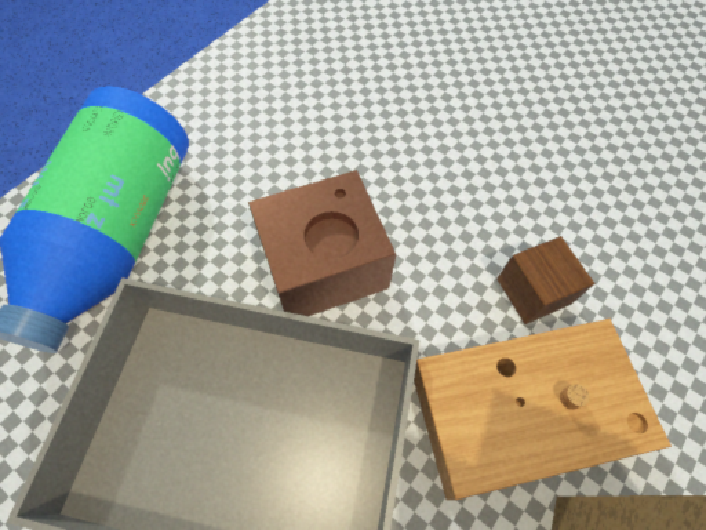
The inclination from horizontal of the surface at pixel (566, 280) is 0 deg.
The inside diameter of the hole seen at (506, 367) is 1 centimetre.
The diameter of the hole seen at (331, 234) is 3 centimetres.
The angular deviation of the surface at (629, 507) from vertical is 0 deg.
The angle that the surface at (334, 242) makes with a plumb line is 90 deg.
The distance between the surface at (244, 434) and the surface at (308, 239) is 10 centimetres.
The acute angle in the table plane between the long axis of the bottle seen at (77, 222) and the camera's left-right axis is 78 deg.
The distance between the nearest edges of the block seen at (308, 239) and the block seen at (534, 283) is 6 centimetres.
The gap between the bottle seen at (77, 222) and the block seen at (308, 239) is 5 centimetres.
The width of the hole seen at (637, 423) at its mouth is 1 centimetre.
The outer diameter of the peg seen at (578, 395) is 1 centimetre.
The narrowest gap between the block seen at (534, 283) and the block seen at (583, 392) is 1 centimetre.
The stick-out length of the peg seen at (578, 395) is 1 centimetre.
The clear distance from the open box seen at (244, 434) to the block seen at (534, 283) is 7 centimetres.
